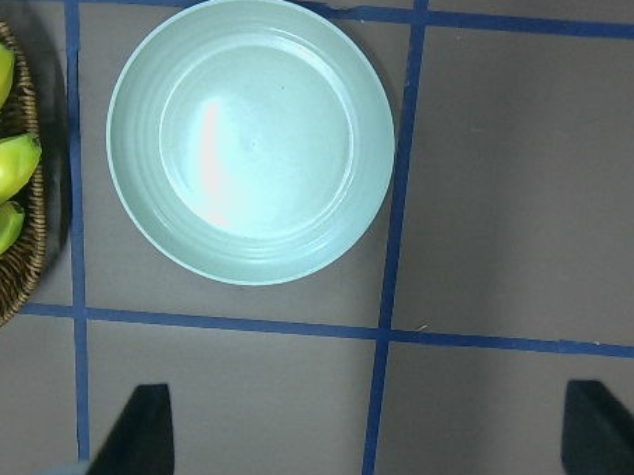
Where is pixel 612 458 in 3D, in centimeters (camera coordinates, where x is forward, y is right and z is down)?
(11.8, 5.4, 4.0)

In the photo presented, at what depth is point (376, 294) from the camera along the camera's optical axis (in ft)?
1.65

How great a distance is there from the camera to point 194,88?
0.46m

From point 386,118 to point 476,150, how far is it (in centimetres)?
7.5

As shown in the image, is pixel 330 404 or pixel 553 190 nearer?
pixel 553 190

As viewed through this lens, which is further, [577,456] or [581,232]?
[581,232]

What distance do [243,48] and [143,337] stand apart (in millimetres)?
238

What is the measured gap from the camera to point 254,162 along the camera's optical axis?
47.0 cm

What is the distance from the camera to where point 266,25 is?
43.6cm

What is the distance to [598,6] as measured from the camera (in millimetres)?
440

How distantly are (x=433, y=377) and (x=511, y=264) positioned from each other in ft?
0.36

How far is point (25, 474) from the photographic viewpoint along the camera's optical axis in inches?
22.03

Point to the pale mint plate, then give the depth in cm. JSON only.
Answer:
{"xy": [249, 140], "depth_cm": 46.6}

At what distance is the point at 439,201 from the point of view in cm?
48.2

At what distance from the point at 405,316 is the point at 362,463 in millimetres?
137

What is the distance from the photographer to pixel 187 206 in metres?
0.48

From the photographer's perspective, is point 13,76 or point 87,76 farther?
point 87,76

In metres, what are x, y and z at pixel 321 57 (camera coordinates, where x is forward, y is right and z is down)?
(0.443, 0.003, -0.122)
